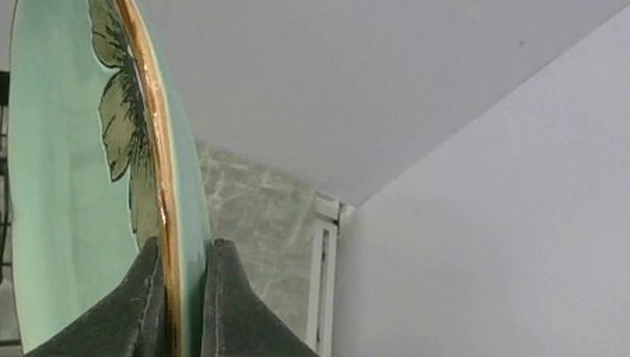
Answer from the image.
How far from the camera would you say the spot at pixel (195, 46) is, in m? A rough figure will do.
Around 0.56 m.
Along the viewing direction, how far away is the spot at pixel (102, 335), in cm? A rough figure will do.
Around 8 cm.
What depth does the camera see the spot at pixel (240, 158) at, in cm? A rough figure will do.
Around 69 cm.
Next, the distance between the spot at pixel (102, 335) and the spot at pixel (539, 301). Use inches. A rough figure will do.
Around 17 in.
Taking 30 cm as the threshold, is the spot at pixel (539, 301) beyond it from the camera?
Yes.
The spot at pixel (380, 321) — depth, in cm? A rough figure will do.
Around 63 cm.
